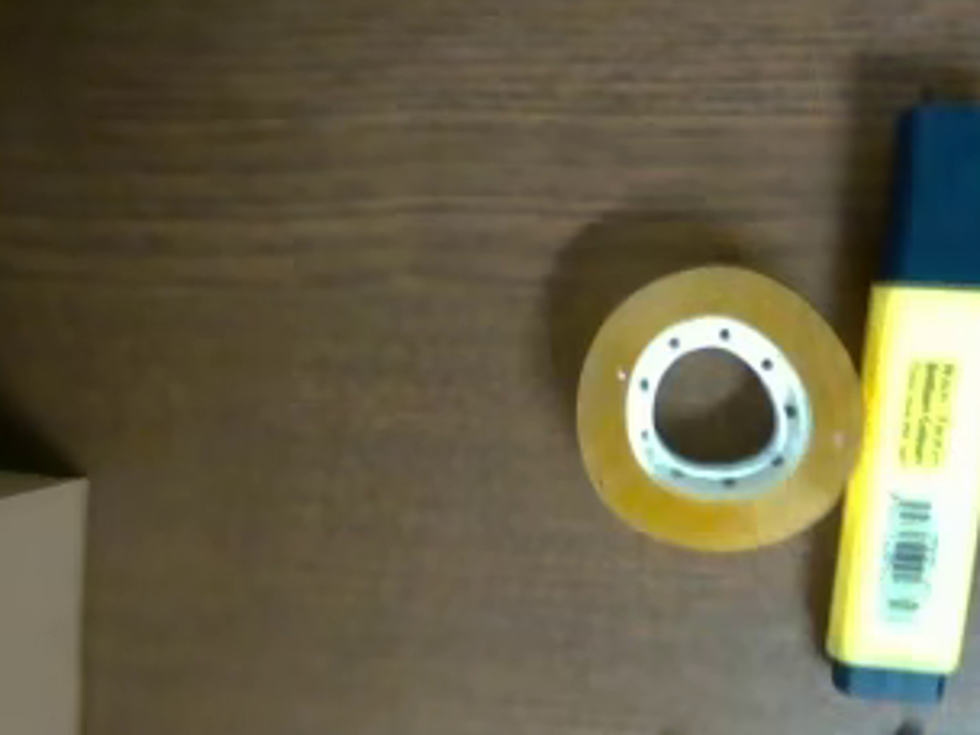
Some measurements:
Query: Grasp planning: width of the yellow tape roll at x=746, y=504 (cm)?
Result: Probably around 5.5 cm.
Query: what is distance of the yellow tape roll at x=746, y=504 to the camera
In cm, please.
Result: Looks like 20.8 cm.
